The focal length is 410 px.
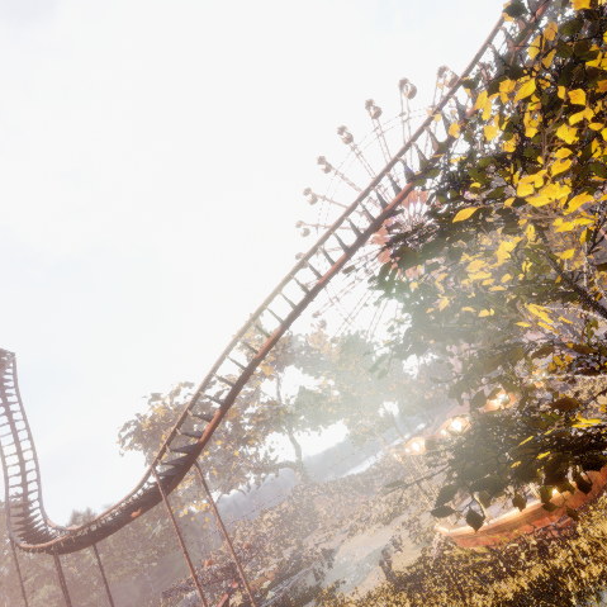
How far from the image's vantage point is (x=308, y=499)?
58.2 metres

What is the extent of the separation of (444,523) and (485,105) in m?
18.4

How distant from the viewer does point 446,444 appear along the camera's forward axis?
5678mm

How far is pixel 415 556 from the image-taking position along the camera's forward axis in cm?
2079

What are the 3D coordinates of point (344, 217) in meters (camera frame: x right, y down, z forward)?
(1.80, -3.82, 18.57)

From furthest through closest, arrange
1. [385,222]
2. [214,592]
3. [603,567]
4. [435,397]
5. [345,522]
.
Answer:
[435,397], [385,222], [214,592], [345,522], [603,567]

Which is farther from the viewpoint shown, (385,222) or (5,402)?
(385,222)

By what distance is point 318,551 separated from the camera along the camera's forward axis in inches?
1371

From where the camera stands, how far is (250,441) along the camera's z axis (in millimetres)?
56599

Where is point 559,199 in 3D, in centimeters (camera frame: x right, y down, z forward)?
(243, -97, 398)

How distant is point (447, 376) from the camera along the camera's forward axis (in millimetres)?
62118

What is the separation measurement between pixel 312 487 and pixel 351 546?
110ft

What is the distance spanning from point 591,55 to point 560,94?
41 centimetres

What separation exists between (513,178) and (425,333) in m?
1.87

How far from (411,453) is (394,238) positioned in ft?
48.4

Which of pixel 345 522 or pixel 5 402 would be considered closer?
pixel 5 402

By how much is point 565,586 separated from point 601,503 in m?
7.24

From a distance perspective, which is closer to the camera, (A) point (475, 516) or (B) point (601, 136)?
(A) point (475, 516)

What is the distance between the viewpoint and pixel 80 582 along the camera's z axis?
189 ft

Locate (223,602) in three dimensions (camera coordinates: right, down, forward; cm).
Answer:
(-596, 2229, 2889)

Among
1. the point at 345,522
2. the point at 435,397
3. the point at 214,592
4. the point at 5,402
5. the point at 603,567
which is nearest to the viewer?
the point at 603,567

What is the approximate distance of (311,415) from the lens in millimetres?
76732

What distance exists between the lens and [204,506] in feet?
198
